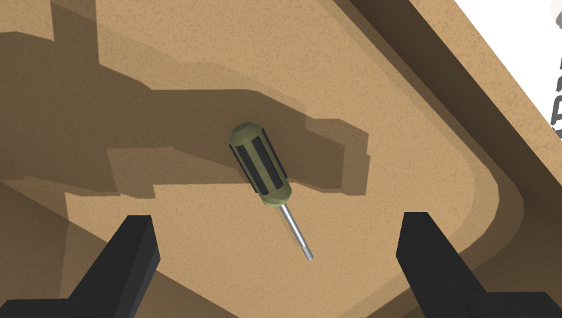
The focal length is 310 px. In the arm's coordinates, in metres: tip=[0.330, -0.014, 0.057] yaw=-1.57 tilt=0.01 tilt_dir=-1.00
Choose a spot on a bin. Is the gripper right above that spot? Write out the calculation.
Bin: pixel (331, 120)
Where the gripper would land: (277, 205)
Error right in the image ≈ 0.024 m
Error up in the image ≈ 0.034 m
Image right, in the arm's axes = (cos(yaw), sin(yaw)) = (cos(-1.57), sin(-1.57)) = (0.001, -1.000)
Image up, in the arm's axes = (-sin(yaw), cos(yaw)) = (1.000, 0.001)
Move = error right · image right + error up · image up = 0.024 · (0.001, -1.000) + 0.034 · (1.000, 0.001) = (0.034, -0.024) m
Goal = tip + move = (0.330, -0.014) + (0.034, -0.024) = (0.364, -0.038) m
Length of the move = √(0.034² + (-0.024)²) = 0.042 m
Lined up (within 0.02 m)? 0.042 ≥ 0.02, so no
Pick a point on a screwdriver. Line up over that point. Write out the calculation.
Screwdriver: pixel (264, 172)
Where the gripper would land: (277, 205)
Error right in the image ≈ -0.005 m
Error up in the image ≈ 0.016 m
Image right, in the arm's axes = (cos(yaw), sin(yaw)) = (cos(-1.57), sin(-1.57)) = (0.001, -1.000)
Image up, in the arm's axes = (-sin(yaw), cos(yaw)) = (1.000, 0.001)
Move = error right · image right + error up · image up = -0.005 · (0.001, -1.000) + 0.016 · (1.000, 0.001) = (0.016, 0.005) m
Goal = tip + move = (0.330, -0.014) + (0.016, 0.005) = (0.346, -0.009) m
Length of the move = √(0.016² + 0.005²) = 0.017 m
Lined up to begin with (within 0.02 m)? 0.017 < 0.02, so yes
